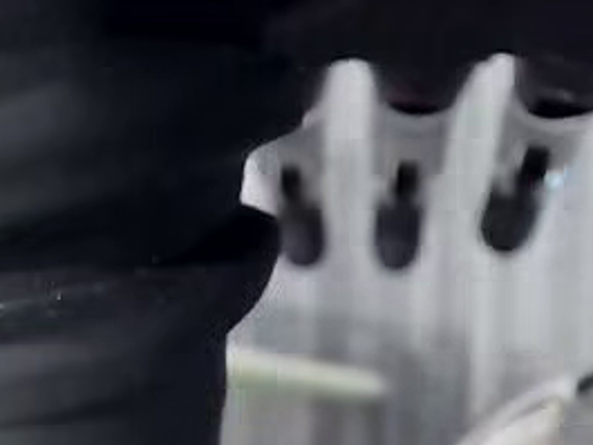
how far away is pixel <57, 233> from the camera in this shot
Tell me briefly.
In camera coordinates, pixel <57, 233> has a depth of 0.053 m.
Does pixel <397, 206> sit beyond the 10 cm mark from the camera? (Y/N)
Y.
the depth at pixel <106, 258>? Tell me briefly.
In this image, the depth of pixel <106, 258> is roughly 0.056 m.
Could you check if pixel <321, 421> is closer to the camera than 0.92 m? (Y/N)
Y.
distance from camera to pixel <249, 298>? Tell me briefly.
In camera coordinates, pixel <249, 298> has a depth of 0.063 m.
